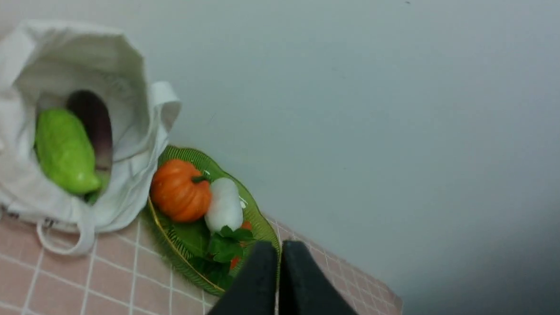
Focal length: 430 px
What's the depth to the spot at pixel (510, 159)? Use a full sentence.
The range from the camera to the spot at pixel (510, 159) is 75.9 cm.
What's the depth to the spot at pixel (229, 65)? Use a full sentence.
The range from the camera to the spot at pixel (229, 65) is 58.0 cm.
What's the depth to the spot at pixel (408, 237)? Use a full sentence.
The range from the camera to the spot at pixel (408, 237) is 87.3 cm.
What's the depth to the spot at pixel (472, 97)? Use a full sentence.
The range from the camera to the spot at pixel (472, 97) is 66.1 cm.
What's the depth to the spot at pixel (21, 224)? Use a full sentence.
The range from the camera to the spot at pixel (21, 224) is 37.6 cm.
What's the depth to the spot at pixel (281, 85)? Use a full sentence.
The range from the camera to the spot at pixel (281, 85) is 60.9 cm.
